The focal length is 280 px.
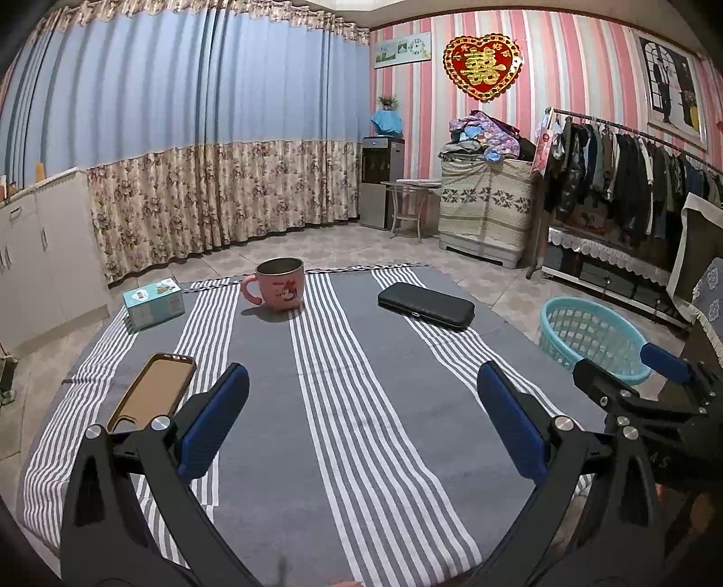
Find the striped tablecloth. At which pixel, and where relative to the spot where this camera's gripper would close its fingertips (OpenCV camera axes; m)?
[344, 361], offset (-0.020, 0.056, 0.202)

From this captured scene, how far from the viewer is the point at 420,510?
0.509 feet

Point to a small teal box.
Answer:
[154, 303]

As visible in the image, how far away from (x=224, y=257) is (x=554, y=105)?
10.363ft

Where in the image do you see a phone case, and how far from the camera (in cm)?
(154, 391), 24.5 cm

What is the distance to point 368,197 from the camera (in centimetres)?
299.4

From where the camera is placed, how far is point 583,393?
0.247 m

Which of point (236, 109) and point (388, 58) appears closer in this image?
point (236, 109)

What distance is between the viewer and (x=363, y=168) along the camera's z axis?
2929mm

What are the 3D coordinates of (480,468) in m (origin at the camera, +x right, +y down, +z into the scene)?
(0.103, 0.157, 0.188)

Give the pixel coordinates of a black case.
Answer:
(427, 306)

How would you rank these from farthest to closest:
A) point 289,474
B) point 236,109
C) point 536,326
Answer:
point 236,109 → point 536,326 → point 289,474

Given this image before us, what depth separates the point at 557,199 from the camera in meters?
1.556

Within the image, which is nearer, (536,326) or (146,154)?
(536,326)

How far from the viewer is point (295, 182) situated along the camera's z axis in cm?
261.9

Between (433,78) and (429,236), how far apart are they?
5.729 ft

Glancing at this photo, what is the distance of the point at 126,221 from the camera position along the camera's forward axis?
5.044 feet

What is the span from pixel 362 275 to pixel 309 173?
245.1 cm

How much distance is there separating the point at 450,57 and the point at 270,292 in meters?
3.042

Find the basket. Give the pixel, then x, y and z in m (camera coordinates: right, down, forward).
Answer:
(592, 334), at (0.489, 0.101, 0.432)

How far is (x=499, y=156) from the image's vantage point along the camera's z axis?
67.91 inches

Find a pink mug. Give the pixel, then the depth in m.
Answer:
[278, 285], 0.408 m

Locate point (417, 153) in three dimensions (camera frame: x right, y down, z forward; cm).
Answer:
(60.8, -144.5, 273.1)
